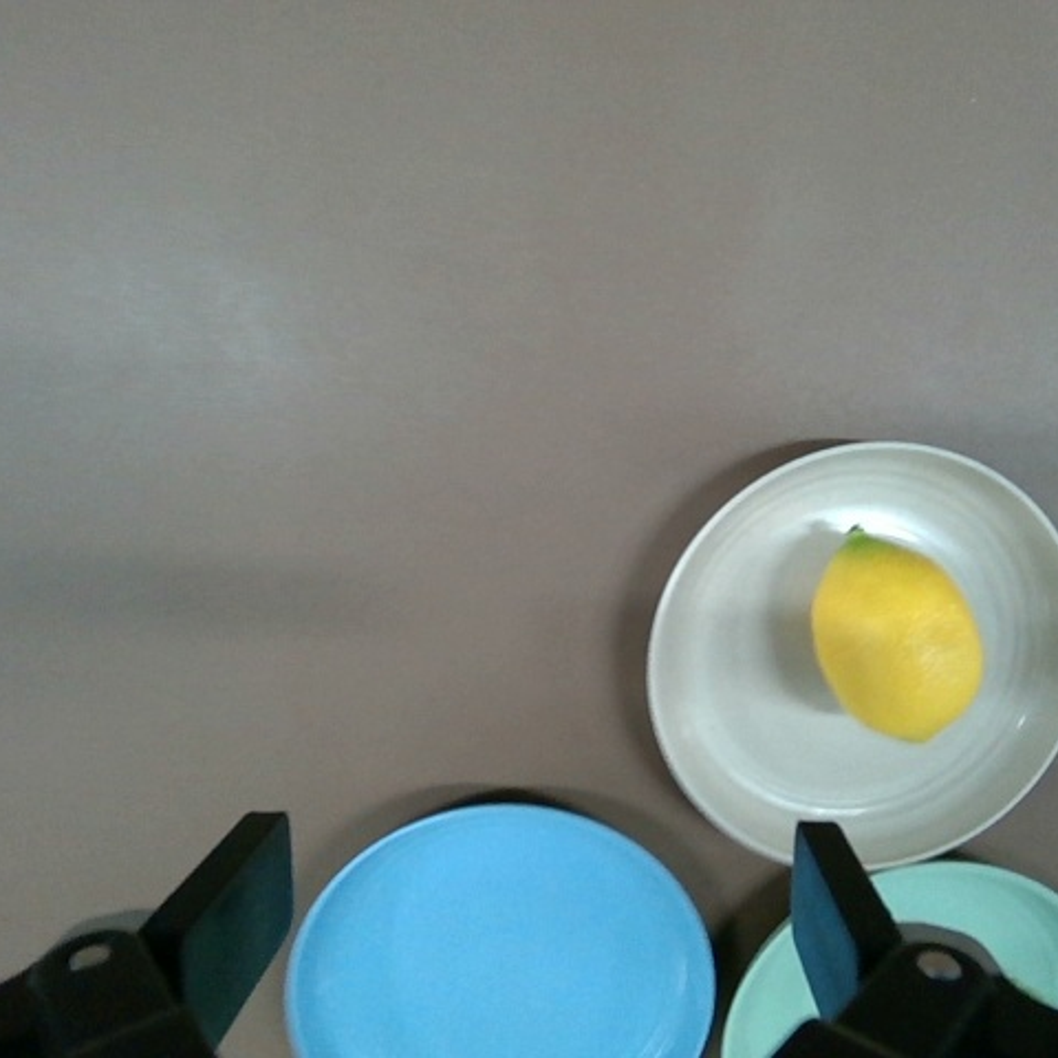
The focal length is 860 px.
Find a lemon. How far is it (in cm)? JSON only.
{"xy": [895, 638], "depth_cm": 33.5}
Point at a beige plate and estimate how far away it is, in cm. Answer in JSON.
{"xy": [724, 708], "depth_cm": 39.4}
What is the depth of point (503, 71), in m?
0.350
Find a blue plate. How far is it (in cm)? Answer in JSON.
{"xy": [505, 948], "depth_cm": 40.8}
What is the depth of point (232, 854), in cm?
13.1
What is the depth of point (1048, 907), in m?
0.402
